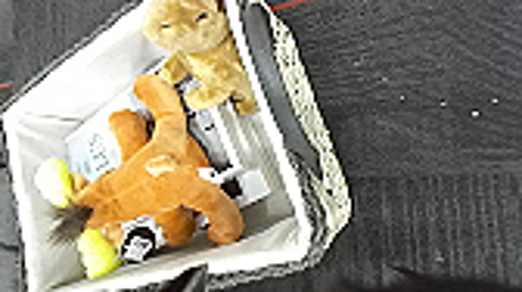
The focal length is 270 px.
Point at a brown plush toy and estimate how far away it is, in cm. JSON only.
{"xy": [153, 187], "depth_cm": 26.9}
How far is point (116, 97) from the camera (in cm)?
38.3
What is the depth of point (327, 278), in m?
0.355
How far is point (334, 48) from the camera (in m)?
0.363
